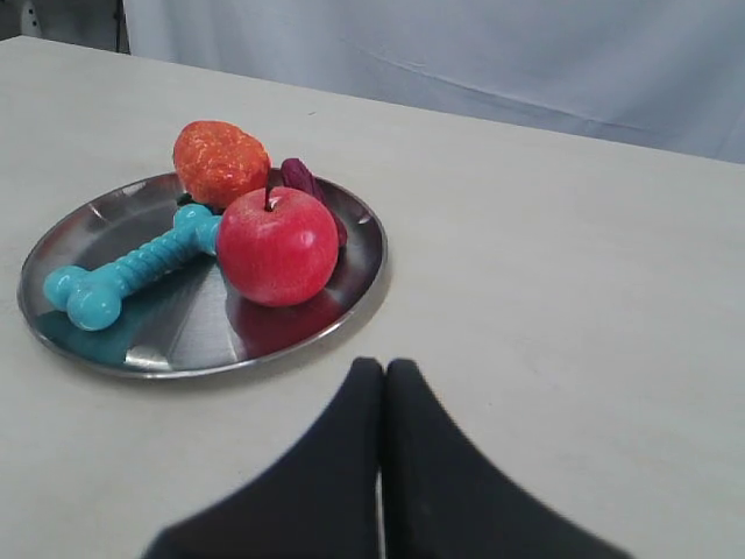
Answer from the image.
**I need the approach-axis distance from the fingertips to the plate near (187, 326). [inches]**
9.8in

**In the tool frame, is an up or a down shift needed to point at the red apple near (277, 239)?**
down

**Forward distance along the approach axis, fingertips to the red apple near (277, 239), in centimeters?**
24.5cm

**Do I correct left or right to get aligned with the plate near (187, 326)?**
left

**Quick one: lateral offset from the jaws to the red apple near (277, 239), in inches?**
left: 2.3in

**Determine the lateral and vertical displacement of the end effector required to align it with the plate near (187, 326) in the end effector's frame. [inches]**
left: 4.8in; down: 4.2in

